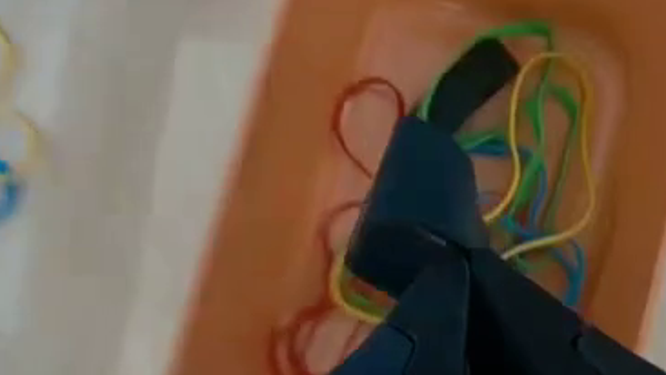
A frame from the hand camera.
* **depth to the spot at (10, 42):** 27.0cm
* **true distance the spot at (255, 337) to the spot at (228, 368):** 2.3cm
* **range to the spot at (614, 15):** 21.2cm
* **estimated depth of the spot at (259, 303):** 22.3cm
* **distance the spot at (2, 142) to the spot at (614, 15):** 25.8cm
